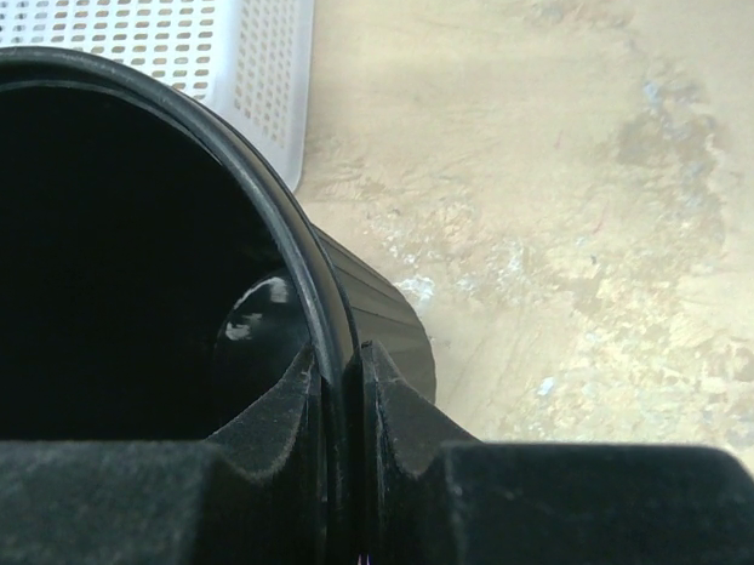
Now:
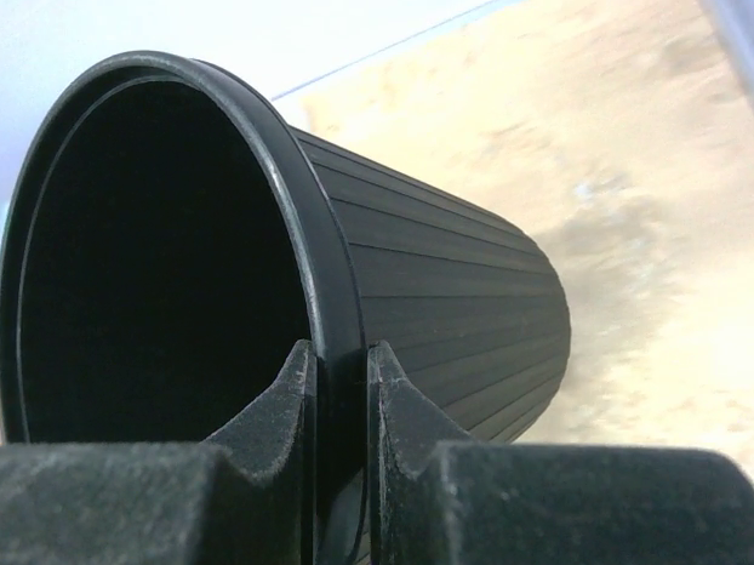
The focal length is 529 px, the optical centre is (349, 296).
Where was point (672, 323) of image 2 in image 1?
[708, 260]
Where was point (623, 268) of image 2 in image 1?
[674, 191]
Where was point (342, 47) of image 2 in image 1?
out of view
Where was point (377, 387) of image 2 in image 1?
on the gripper
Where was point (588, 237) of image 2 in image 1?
[644, 146]
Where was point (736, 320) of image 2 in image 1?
out of view
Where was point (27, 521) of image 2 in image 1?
on the gripper
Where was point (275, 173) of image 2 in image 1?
moved
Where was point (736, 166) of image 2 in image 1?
out of view
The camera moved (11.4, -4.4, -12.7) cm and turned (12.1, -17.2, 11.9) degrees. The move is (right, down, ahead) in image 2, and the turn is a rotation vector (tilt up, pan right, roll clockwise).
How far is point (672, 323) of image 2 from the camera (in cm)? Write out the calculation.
In image 1: (708, 260)
Lens distortion: small
With the camera's turn undone = (708, 260) rotated by (-12.1, 17.2, -11.9) degrees = (995, 262)
Parallax in x = 995 - 672 = 323 px
Pixels from centre = 995 - 349 = 646 px
Depth = (focal length · move right - pixels from centre · move ahead) / parallax = (529 · 11.4 - 646 · (-12.7)) / 323 = (6030.6 - (-8204.2)) / 323 = 14234.8 / 323 = 44.1 cm
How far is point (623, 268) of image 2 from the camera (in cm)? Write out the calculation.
In image 1: (674, 191)
Lens distortion: small
With the camera's turn undone = (674, 191) rotated by (-12.1, 17.2, -11.9) degrees = (903, 193)
Parallax in x = 903 - 623 = 280 px
Pixels from centre = 903 - 349 = 554 px
Depth = (focal length · move right - pixels from centre · move ahead) / parallax = (529 · 11.4 - 554 · (-12.7)) / 280 = (6030.6 - (-7035.8)) / 280 = 13066.4 / 280 = 46.7 cm
